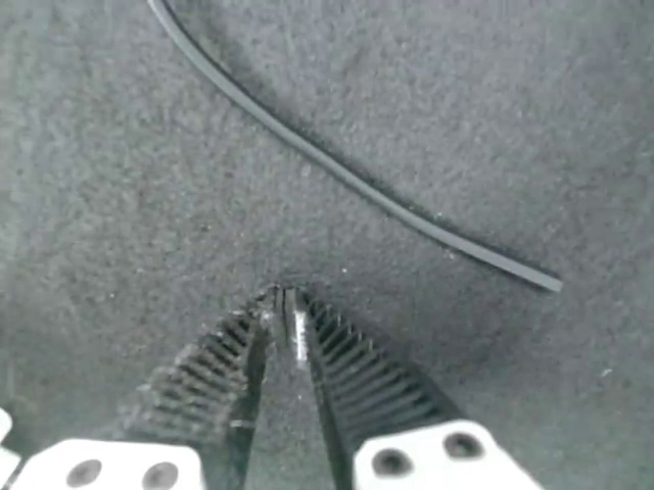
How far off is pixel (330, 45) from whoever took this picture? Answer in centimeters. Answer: 10.3
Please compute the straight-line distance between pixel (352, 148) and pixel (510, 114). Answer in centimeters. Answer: 3.7
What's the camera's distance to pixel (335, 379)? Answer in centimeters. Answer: 9.1
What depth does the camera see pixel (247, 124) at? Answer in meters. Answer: 0.109
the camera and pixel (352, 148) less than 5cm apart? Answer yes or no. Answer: No.
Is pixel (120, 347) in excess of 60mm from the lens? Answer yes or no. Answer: Yes.
